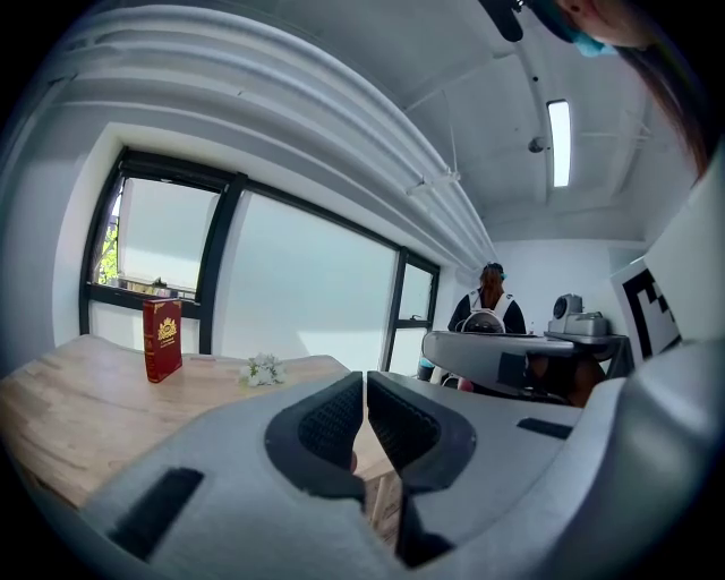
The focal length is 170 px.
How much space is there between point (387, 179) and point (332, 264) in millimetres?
804

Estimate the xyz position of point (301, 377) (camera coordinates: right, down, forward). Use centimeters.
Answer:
(-25.8, 39.1, 66.9)

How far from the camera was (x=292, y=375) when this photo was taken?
67.2 centimetres

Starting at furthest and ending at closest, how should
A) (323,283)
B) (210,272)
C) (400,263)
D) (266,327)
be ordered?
(400,263)
(323,283)
(266,327)
(210,272)

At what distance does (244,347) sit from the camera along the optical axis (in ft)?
3.367

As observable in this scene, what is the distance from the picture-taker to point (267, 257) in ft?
3.650

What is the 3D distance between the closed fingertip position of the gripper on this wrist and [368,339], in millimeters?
1705

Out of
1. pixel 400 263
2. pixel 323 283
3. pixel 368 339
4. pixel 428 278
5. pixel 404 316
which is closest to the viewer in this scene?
pixel 323 283

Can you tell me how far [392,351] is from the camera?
72.65 inches

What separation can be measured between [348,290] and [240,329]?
92.9cm

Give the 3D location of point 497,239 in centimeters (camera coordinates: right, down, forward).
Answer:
(247.4, -87.7, 255.4)

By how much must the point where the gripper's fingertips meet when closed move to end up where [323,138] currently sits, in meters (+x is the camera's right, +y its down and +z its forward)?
(-0.236, -0.954, 0.714)

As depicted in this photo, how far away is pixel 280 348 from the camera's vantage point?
3.923 ft

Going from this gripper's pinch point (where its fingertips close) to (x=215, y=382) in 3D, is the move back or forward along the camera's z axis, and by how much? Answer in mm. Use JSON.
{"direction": "forward", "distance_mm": 344}

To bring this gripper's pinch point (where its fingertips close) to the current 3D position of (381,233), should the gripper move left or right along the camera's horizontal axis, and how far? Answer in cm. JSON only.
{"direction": "right", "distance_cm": 19.0}

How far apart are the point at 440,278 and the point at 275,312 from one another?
224.8cm

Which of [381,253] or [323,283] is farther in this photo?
[381,253]

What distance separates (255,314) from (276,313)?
154mm

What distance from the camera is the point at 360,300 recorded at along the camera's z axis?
5.438ft

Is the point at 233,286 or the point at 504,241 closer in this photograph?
the point at 233,286

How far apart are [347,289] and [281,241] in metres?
0.695

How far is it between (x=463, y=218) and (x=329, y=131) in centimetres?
135.3

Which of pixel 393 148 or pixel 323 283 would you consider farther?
pixel 323 283

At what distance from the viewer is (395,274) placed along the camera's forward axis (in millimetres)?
1900

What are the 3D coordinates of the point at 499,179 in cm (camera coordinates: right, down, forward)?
(207.6, -163.8, 190.1)

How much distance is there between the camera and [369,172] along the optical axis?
1.096 meters

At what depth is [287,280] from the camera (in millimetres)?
1210
